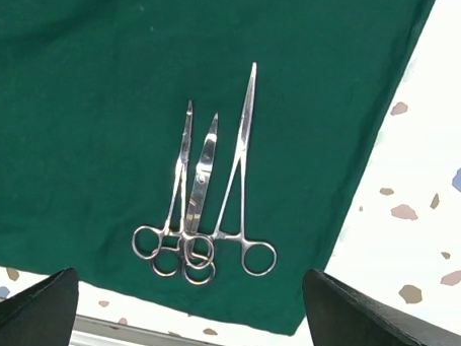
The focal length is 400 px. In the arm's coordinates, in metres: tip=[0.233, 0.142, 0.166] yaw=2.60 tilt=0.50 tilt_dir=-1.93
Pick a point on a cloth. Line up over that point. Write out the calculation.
Cloth: pixel (24, 101)
Spot straight below the gripper: (213, 175)
Gap right in the image ≈ -0.135 m
Gap up in the image ≈ 0.051 m
Image right, in the arm's axes = (cos(yaw), sin(yaw)) = (cos(2.60), sin(2.60)) = (-0.857, 0.516)
Image up, in the arm's axes = (-sin(yaw), cos(yaw)) = (-0.516, -0.857)
Move = gap right × image right + gap up × image up = -0.135 × (-0.857, 0.516) + 0.051 × (-0.516, -0.857) = (0.089, -0.113) m
New position = tip + move = (0.233, 0.142) + (0.089, -0.113) = (0.322, 0.029) m
Distance to move = √(0.089² + (-0.113)²) = 0.144 m
Lined up already (within 0.02 m)? 0.144 ≥ 0.02, so no
